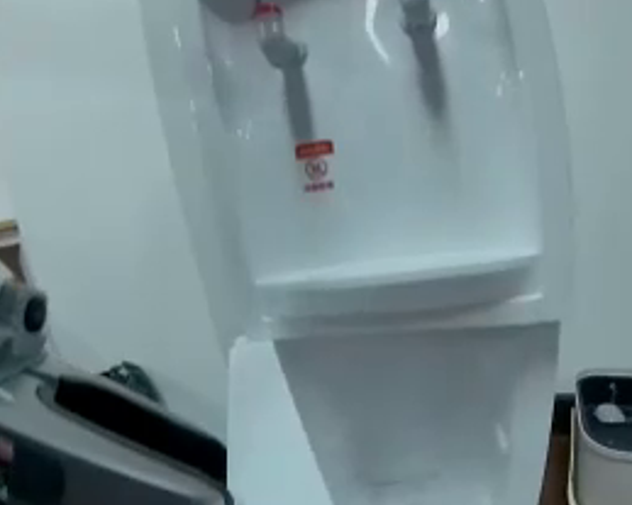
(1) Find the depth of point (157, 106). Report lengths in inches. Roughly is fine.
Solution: 22
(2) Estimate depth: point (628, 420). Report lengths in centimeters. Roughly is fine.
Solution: 42
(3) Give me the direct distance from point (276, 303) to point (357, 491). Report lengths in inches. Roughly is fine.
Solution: 11
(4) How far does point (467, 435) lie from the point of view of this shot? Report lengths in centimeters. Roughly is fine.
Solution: 34
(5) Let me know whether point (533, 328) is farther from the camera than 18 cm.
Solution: Yep
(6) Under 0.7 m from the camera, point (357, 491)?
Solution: Yep
